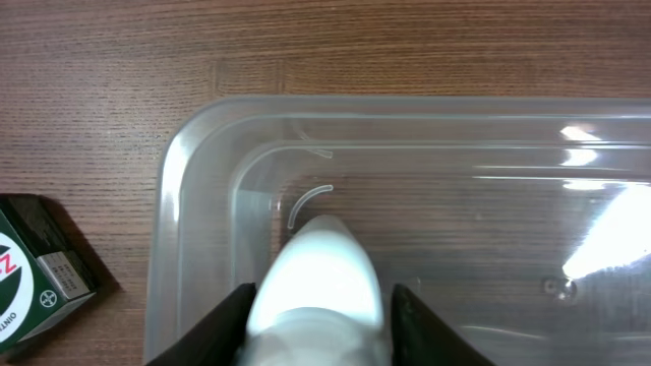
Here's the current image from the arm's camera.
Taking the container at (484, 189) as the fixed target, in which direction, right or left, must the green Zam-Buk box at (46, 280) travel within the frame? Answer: Right.
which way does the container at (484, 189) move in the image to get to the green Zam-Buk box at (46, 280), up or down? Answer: Down.
